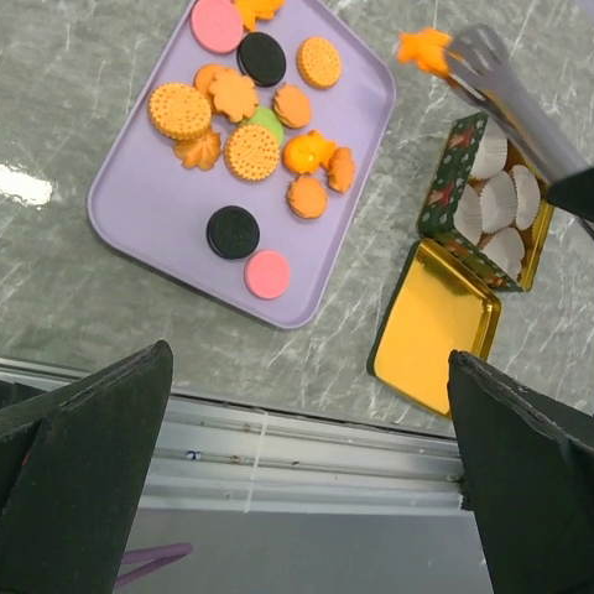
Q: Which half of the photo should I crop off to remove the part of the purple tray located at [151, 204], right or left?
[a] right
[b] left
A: [b] left
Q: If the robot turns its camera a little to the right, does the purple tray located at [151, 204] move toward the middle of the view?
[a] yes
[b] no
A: [b] no
